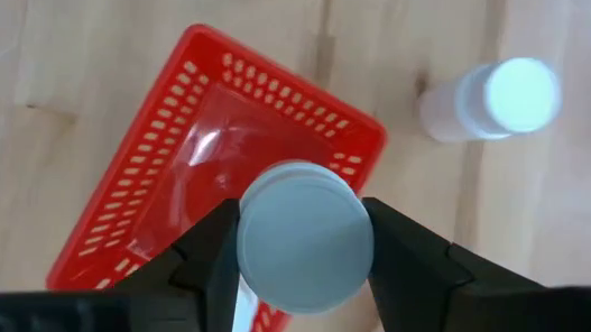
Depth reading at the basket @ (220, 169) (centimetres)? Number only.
23.1

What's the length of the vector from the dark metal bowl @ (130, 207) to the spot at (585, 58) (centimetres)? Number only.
dark metal bowl not visible

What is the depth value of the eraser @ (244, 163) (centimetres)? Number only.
no eraser visible

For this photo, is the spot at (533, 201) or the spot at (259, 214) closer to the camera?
spot at (259, 214)

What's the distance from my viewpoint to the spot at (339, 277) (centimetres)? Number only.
9.2

